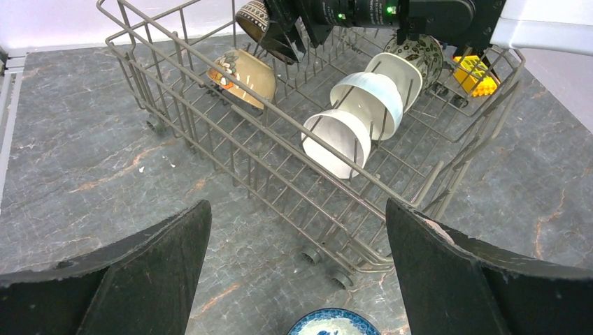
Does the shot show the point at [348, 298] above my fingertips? no
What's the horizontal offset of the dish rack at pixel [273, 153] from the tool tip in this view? left 1.8 inches
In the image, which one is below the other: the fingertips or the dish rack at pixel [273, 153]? the fingertips
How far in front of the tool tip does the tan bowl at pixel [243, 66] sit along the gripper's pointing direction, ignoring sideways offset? roughly 12.5 inches
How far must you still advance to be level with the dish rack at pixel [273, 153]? roughly 10.8 inches
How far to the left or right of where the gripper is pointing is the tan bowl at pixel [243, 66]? left 3.2 inches
